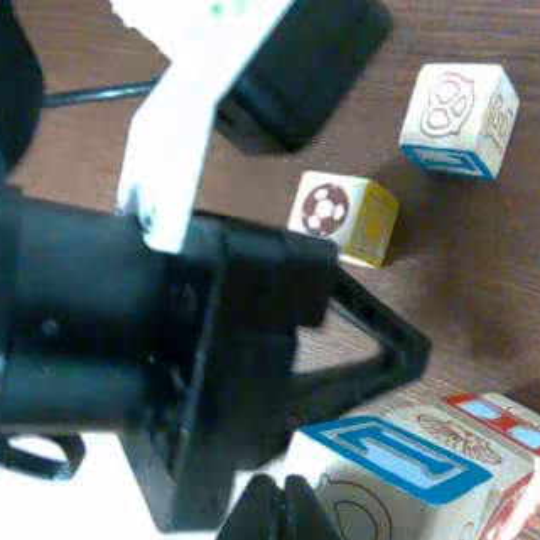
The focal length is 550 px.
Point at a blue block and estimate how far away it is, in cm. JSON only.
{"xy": [463, 118], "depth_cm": 18.6}
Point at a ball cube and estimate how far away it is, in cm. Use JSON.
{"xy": [345, 216], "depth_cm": 20.8}
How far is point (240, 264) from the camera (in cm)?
10.4
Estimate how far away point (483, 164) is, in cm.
19.4
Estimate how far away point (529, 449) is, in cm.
14.8
